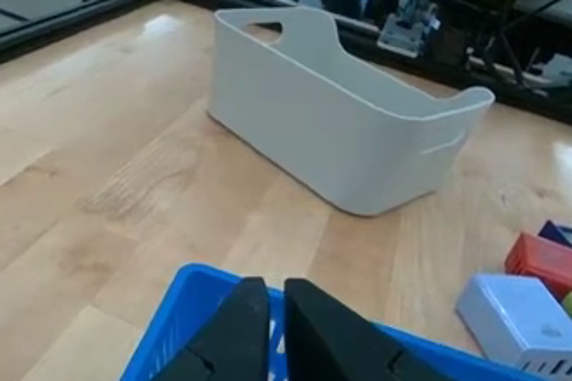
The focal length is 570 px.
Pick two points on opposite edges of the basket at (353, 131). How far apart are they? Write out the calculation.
Actual span ≈ 20.5 cm
Edge pixels: (215, 54), (449, 166)
Span in the image = √((449 - 215)² + (166 - 54)²) = 259 px
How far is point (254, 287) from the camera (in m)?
0.101
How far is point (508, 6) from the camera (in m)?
0.641
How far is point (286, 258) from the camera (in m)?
0.348
